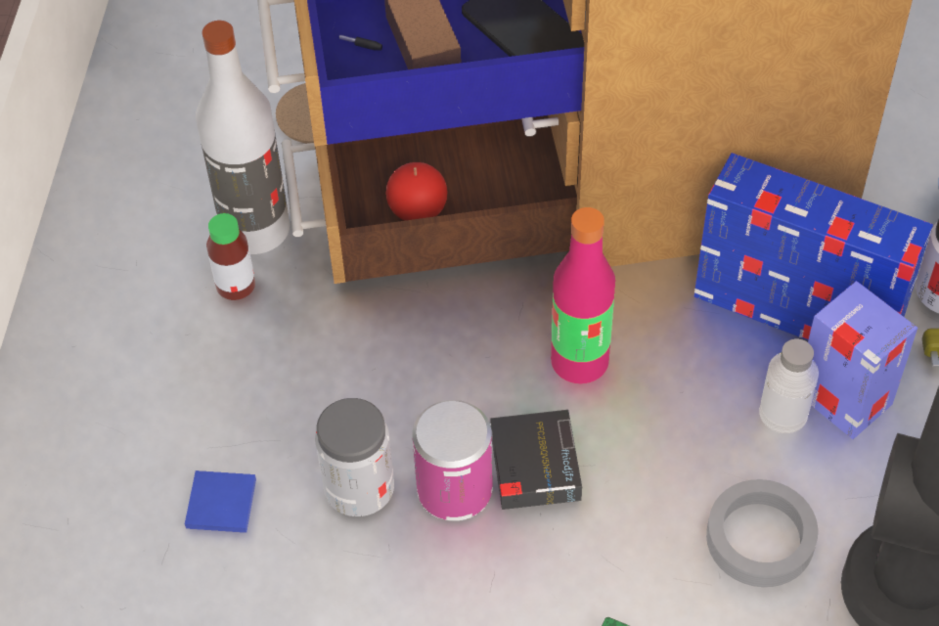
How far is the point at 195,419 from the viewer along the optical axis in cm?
178.3

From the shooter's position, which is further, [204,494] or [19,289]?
[19,289]

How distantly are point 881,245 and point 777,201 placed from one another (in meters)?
0.11

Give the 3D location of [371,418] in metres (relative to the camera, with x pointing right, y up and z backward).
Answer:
(-0.092, -0.098, -1.642)

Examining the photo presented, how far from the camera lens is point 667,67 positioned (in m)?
1.64

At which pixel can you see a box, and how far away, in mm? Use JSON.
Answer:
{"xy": [858, 358], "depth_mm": 1660}

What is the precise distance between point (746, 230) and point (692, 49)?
20.5 centimetres

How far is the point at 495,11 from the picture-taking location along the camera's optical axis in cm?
176.7

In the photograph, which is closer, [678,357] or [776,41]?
[776,41]

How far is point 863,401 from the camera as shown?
5.570ft

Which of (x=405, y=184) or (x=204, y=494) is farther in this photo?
(x=405, y=184)

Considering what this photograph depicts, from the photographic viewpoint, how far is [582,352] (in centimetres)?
175.3

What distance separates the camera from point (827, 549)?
66.32 inches

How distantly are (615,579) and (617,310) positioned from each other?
1.028 feet

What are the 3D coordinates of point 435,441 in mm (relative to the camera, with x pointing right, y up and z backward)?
(-31, -119, -1634)

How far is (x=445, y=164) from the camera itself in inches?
76.85

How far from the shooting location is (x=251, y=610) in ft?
5.44

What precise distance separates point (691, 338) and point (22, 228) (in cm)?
71.8
